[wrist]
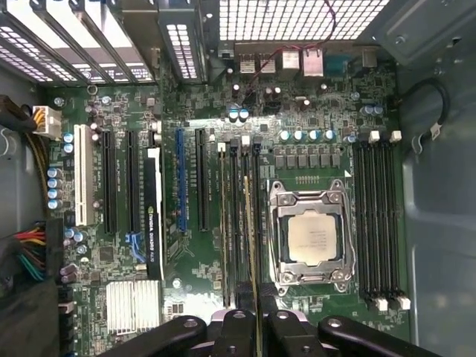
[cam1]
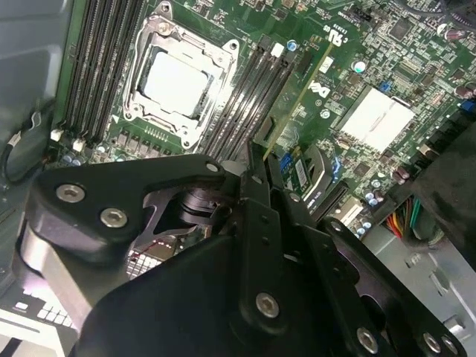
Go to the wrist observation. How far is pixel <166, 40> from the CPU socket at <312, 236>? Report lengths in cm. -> 19.3 cm.
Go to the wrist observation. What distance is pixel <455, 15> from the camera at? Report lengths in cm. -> 17.0 cm.
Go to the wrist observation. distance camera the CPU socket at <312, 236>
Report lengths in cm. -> 26.1 cm.
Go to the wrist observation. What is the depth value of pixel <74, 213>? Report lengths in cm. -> 25.4 cm.
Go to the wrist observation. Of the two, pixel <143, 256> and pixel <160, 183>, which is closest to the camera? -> Pixel <160, 183>.
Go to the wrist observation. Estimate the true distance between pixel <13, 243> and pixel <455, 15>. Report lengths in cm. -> 31.9 cm.
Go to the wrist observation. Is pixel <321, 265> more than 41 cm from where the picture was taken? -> No.
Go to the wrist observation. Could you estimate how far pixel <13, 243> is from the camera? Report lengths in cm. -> 20.5 cm.
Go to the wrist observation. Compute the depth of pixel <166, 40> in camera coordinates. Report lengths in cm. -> 18.9 cm.
